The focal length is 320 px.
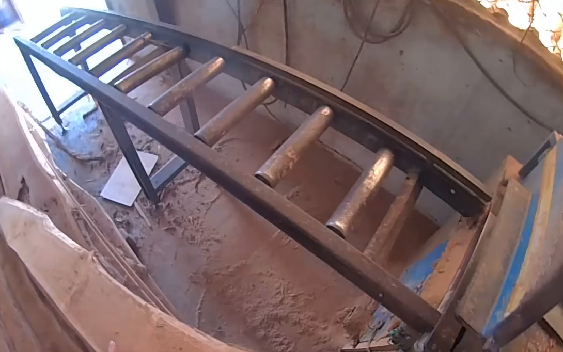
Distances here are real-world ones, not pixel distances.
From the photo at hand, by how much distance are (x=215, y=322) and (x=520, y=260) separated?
52.32 inches

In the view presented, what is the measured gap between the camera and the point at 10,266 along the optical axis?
3.927 feet

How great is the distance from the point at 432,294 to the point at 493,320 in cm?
24.5

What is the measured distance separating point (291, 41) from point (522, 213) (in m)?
1.272

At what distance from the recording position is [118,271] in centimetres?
122.4

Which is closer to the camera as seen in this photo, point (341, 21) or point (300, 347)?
point (341, 21)

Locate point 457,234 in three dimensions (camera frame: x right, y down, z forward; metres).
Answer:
(0.503, 0.142, 0.786)

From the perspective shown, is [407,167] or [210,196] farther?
[210,196]

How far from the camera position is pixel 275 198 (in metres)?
0.717

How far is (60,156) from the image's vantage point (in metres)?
1.934

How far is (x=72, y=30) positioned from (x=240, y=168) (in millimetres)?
1434

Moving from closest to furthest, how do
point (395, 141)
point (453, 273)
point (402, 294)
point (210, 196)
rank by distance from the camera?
point (402, 294)
point (453, 273)
point (395, 141)
point (210, 196)

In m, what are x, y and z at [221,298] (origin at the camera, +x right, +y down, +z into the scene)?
(-0.290, 0.598, 1.447)

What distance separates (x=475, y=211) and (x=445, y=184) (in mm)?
131

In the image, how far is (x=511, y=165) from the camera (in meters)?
0.818

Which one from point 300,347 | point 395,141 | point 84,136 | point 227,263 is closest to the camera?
point 395,141

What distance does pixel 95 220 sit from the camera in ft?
4.875

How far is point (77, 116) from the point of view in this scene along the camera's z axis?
2.330 m

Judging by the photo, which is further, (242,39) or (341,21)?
(242,39)

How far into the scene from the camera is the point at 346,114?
0.882 metres

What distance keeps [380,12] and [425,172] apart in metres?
0.652

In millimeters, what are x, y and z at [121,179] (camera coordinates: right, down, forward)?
(-1029, -4, 1868)

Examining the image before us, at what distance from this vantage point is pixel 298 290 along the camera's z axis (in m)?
1.504
